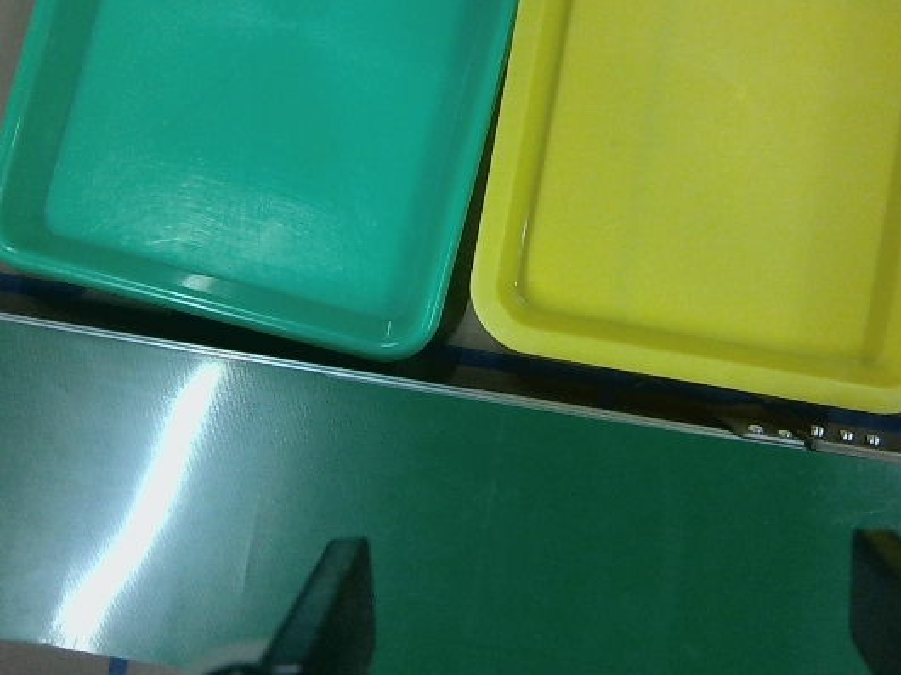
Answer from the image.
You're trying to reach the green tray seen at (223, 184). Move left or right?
left
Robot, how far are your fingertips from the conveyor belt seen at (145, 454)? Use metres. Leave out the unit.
0.300
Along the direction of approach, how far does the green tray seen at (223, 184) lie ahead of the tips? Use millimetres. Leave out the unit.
295
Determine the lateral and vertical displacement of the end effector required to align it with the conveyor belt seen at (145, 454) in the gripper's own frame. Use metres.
left by 0.205 / down by 0.056
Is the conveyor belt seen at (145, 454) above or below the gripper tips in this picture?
above
